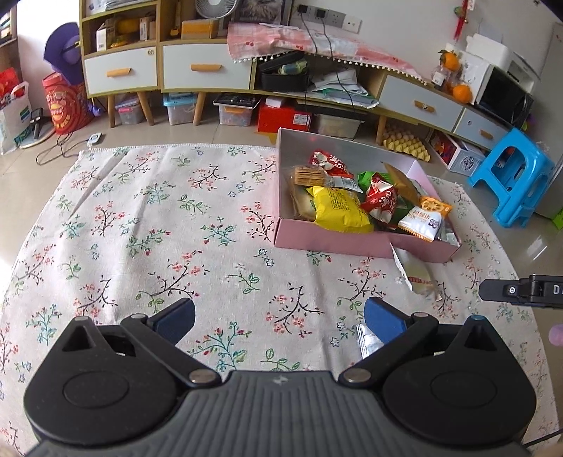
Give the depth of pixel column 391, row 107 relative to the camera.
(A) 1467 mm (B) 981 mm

B

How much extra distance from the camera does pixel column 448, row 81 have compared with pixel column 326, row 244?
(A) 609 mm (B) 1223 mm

A

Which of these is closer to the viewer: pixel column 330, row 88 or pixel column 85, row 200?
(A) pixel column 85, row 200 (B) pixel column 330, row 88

A

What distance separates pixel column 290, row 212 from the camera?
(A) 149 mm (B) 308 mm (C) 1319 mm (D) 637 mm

B

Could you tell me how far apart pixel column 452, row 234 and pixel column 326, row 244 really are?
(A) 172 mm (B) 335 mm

A

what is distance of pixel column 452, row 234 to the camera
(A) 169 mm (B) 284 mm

B

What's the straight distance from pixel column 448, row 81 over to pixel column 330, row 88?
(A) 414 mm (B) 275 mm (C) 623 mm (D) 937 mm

C

